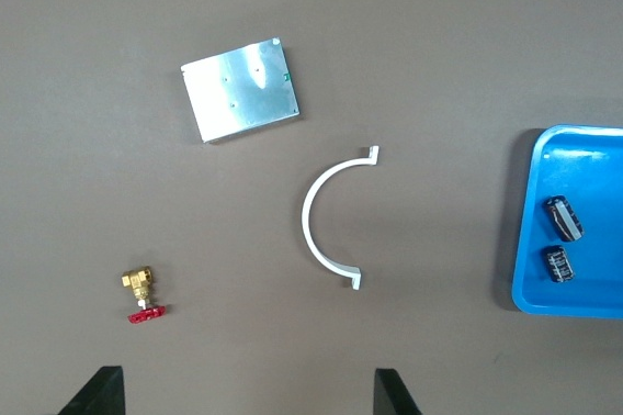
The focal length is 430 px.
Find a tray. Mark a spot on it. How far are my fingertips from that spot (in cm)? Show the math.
Where the fingertips would meet: at (248, 391), depth ≈ 16.4 cm
Tray: at (577, 159), depth ≈ 59.5 cm
Ahead = object depth - fingertip depth = 59.5 - 16.4 = 43.1 cm
Right of the fingertips ≈ 43.7 cm
Down from the fingertips ≈ -16.3 cm
Distance = √(ahead² + right² + down²) = √(43.1² + 43.7² + (-16.3)²) = 63.5 cm
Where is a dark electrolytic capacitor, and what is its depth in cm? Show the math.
Pixel: (570, 231)
Edges: (552, 196), (575, 239)
Size in pixels = √((575 - 552)² + (239 - 196)²) = 49 px
True size ≈ 6.7 cm
Depth = focal length × true size / size in pixels = 430 × 6.7 / 49 = 58.8 cm
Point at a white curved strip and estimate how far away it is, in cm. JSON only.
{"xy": [346, 270], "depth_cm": 59.5}
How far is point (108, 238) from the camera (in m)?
0.610
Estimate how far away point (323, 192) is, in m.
0.602
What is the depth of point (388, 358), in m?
0.642
